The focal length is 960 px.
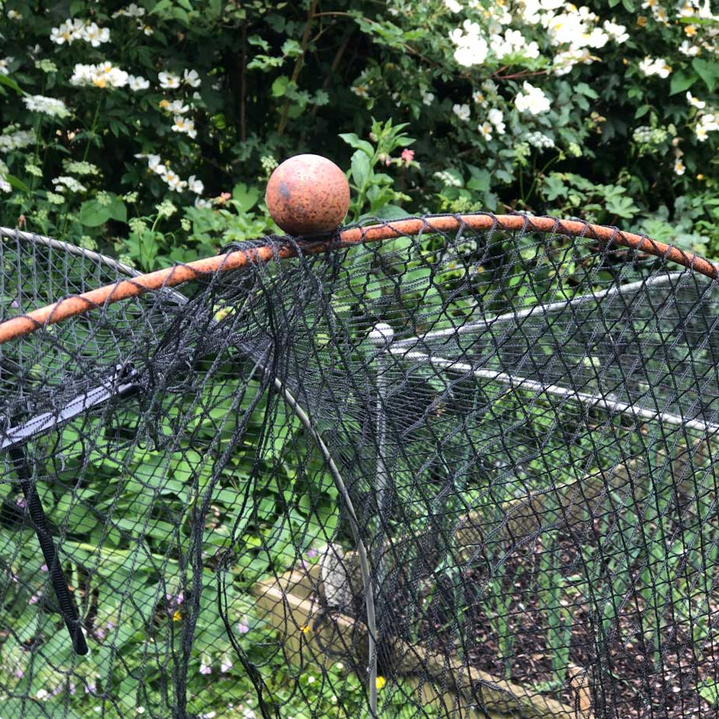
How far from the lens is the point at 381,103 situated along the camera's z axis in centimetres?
342

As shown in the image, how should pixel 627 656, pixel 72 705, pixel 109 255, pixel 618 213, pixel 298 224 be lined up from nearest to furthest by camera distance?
1. pixel 298 224
2. pixel 627 656
3. pixel 72 705
4. pixel 109 255
5. pixel 618 213

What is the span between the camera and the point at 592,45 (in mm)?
3320

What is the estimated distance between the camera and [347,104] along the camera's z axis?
3370 millimetres

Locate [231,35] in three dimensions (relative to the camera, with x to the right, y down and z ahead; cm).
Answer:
(-45, -115, 340)

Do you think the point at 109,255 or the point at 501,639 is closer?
the point at 501,639

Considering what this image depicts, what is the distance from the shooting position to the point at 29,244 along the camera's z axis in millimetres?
2085

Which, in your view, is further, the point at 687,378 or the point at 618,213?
the point at 618,213

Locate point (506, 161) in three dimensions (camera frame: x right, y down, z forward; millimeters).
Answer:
(526, -708, 3445)

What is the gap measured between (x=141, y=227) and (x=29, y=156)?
44 centimetres

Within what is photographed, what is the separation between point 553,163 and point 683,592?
78.0 inches

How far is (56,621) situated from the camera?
2343 millimetres

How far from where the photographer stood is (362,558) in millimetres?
1915

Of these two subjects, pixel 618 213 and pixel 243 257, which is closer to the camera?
pixel 243 257

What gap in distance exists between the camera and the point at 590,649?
1687mm

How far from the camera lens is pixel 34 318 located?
3.61ft

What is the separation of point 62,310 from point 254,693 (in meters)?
1.53

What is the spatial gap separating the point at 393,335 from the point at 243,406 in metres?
1.02

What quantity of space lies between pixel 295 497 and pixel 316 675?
0.44 meters

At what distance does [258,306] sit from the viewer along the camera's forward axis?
51.3 inches

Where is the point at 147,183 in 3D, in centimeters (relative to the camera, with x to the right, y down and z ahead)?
(-71, -59, 321)

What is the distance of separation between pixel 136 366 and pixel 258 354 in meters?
0.22

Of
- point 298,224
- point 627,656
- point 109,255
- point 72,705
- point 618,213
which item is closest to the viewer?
point 298,224
